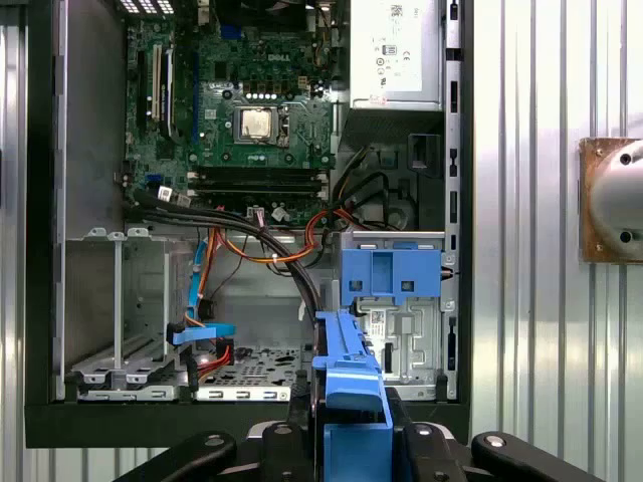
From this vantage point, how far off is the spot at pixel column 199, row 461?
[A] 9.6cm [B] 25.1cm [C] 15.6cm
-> [A]
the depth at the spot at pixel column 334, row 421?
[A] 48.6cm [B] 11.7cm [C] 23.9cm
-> [B]
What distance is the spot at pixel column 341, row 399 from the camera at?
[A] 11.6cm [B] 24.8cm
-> [A]
